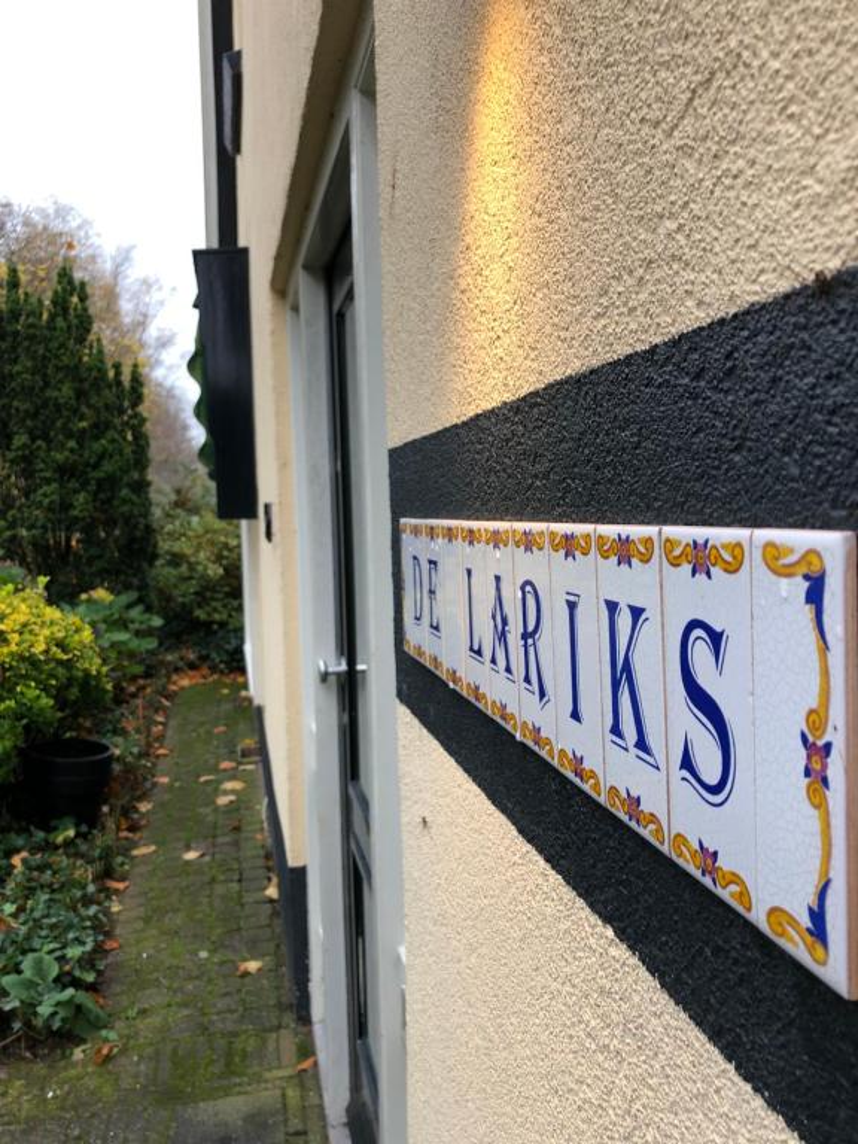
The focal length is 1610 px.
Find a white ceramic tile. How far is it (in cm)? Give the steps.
Pixel: (806, 745)
Edges: (802, 535), (811, 968)
Size in pixels = sqrt((811 - 802)^2 + (968 - 535)^2) = 433 px
Actual size ≈ 14.3 cm
Distance from the camera = focal length * actual size / size in pixels = 1610 * 14.3 / 433 = 53.2 cm
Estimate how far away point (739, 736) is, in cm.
57.0
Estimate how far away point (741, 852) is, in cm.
57.1
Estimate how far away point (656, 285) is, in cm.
63.6
